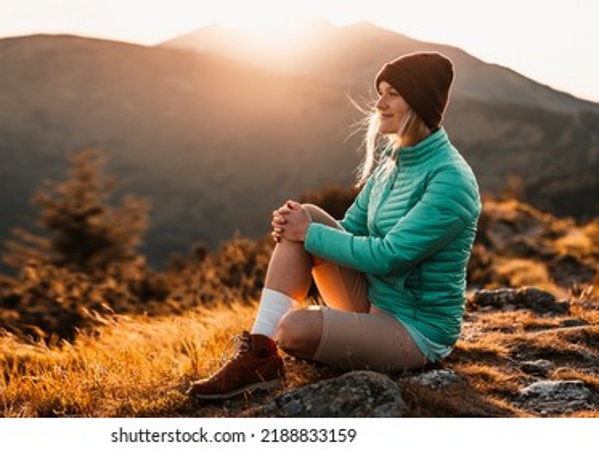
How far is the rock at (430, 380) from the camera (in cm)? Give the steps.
Edges: (409, 382), (458, 375)
Actual size ~ 23.8 cm
Size in the image = sqrt((458 - 409)**2 + (382 - 375)**2) = 49 px
Focal length ~ 780 px
Distance from the camera = focal length * actual size / size in the image = 780 * 23.8 / 49 = 378.9 cm
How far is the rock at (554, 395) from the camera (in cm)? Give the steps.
Edges: (517, 397), (592, 397)
Actual size ~ 36.5 cm
Size in the image = 592 - 517 = 75 px
Distance from the camera = focal length * actual size / size in the image = 780 * 36.5 / 75 = 379.6 cm
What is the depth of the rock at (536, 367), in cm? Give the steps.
Edges: (518, 365), (553, 368)
Actual size ~ 19.3 cm
Size in the image = sqrt((553 - 518)**2 + (368 - 365)**2) = 35 px
Distance from the camera = focal length * actual size / size in the image = 780 * 19.3 / 35 = 430.1 cm
